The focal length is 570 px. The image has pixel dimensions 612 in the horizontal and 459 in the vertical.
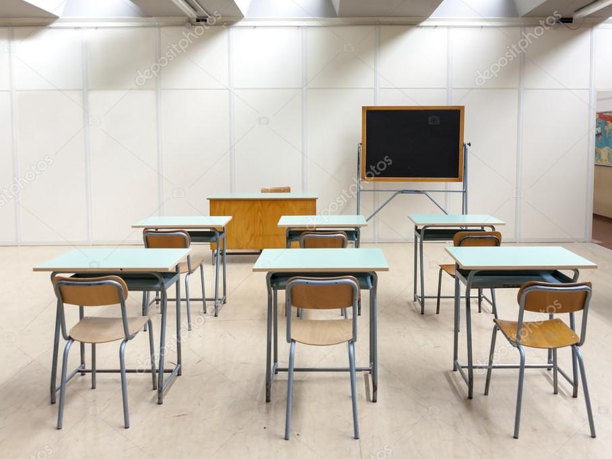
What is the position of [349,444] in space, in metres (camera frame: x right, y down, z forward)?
(0.20, 0.98, 2.58)

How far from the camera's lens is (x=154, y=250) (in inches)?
139

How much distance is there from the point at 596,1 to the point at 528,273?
520 cm

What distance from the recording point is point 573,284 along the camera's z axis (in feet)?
8.46

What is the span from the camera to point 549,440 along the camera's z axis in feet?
8.49

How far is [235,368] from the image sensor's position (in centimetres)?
349

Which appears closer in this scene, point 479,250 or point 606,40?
point 479,250

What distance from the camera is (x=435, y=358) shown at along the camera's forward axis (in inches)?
143

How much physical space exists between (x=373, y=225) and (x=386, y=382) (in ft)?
15.8

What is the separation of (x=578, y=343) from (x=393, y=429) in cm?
100

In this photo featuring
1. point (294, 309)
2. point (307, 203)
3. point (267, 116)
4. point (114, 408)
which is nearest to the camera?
point (114, 408)

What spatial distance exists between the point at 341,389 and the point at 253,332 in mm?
1186

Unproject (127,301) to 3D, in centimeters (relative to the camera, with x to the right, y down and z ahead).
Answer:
(-160, 64, 508)

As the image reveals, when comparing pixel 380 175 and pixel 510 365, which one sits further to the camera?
pixel 380 175

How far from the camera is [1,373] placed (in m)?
3.44

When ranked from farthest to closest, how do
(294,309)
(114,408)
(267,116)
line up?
(267,116), (294,309), (114,408)

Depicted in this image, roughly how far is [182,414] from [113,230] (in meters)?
5.55

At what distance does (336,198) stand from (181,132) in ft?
7.67

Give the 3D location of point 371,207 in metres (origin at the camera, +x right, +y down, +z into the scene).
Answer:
(0.91, -0.31, 7.90)

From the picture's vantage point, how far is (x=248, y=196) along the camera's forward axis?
672 cm

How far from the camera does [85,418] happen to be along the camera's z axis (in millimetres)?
2859

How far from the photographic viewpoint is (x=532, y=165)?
7.81m
